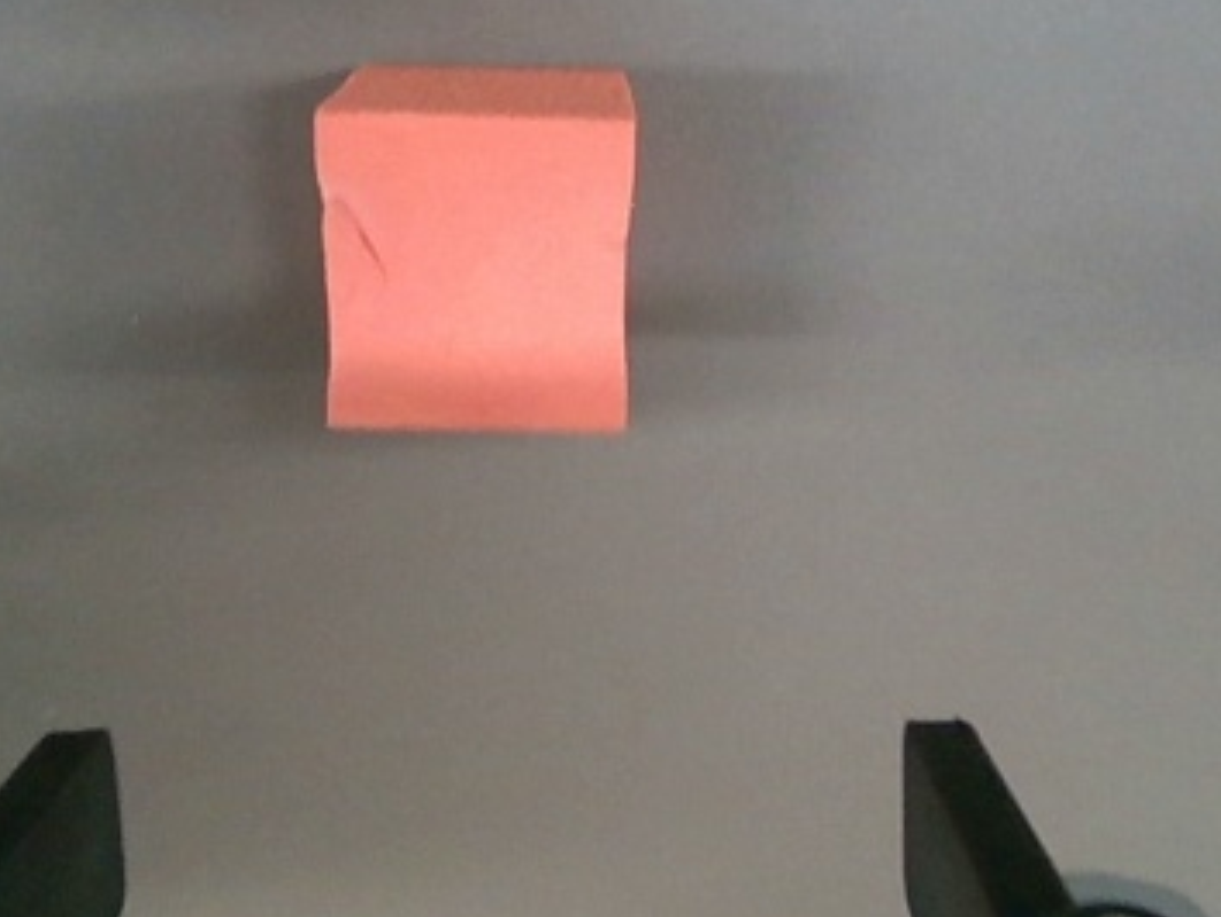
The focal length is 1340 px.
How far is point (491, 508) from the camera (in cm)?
33.5
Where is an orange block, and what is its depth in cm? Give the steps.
Pixel: (477, 249)
Edge pixels: (475, 67), (475, 432)
Size in the image = 432 - 67 = 365 px
True size ~ 7.8 cm
Depth = focal length * true size / size in the image = 1340 * 7.8 / 365 = 28.6 cm
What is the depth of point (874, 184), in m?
0.313
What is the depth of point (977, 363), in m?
0.326
